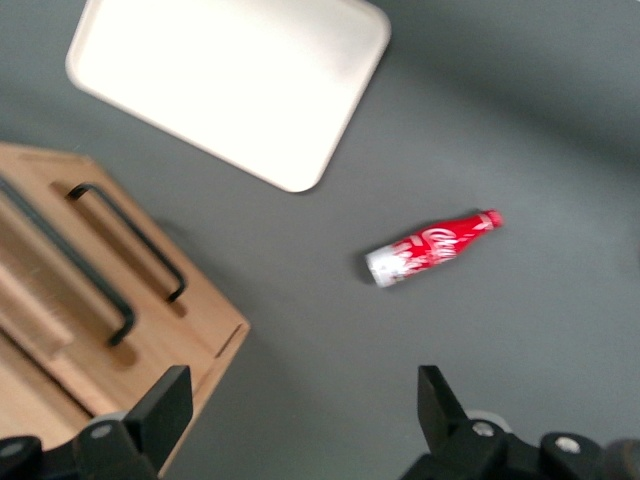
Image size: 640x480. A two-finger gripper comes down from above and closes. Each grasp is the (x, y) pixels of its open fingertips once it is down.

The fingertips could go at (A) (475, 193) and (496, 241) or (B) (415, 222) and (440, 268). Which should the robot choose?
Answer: B

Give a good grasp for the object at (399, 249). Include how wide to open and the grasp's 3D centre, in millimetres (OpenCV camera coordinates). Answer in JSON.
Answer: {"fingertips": [[423, 220], [442, 265]], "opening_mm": 70, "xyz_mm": [153, 3, 545]}

